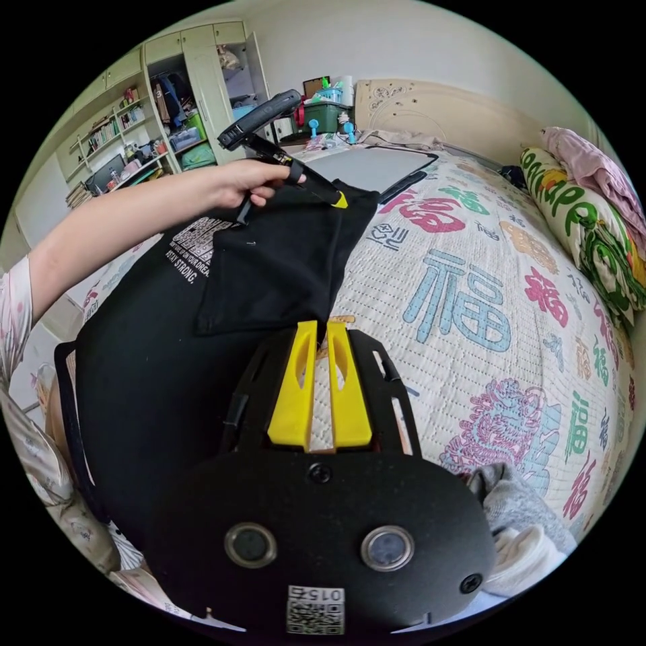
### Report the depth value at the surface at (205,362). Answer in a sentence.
Relative to the camera, the surface at (205,362) sits at a depth of 359 mm.

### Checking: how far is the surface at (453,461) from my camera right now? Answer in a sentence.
Relative to the camera, the surface at (453,461) sits at a depth of 225 mm.

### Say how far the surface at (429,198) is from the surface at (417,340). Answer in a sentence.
Measured in 3D, the distance from the surface at (429,198) to the surface at (417,340) is 758 mm.

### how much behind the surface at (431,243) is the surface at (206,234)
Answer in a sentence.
Taking the surface at (431,243) as the reference, the surface at (206,234) is farther away by 167 mm.

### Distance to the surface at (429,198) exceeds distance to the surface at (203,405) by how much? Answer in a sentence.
The offset in depth of the surface at (429,198) relative to the surface at (203,405) is 353 mm.

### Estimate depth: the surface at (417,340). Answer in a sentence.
The surface at (417,340) has a depth from the camera of 347 mm.

